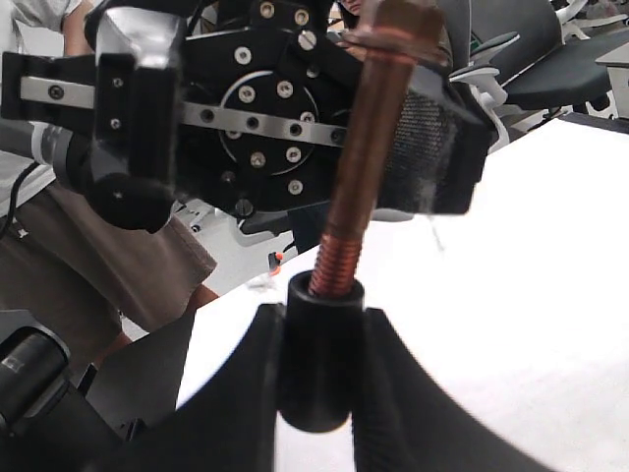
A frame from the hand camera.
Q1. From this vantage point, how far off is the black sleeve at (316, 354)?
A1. It's roughly 101 mm from the lens.

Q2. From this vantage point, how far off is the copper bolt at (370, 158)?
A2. It's roughly 90 mm from the lens.

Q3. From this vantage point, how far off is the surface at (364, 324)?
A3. It's roughly 105 mm from the lens.

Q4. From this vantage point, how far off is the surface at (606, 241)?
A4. It's roughly 430 mm from the lens.

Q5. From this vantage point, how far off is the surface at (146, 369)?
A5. It's roughly 641 mm from the lens.

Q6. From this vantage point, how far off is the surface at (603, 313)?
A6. It's roughly 364 mm from the lens.

